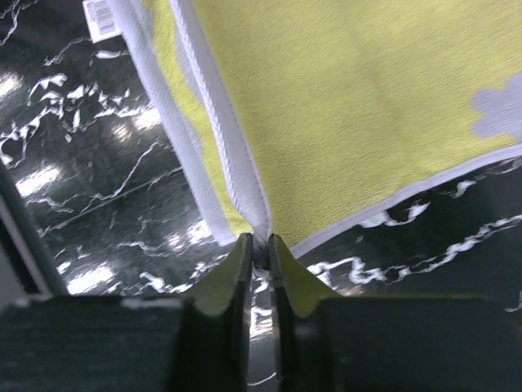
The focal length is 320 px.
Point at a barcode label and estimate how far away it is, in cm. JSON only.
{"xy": [102, 26], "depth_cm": 23.5}
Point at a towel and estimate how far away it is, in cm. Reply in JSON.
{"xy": [327, 109], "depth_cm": 20.6}
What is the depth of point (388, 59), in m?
0.200
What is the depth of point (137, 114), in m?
0.240
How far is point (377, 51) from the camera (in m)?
0.201
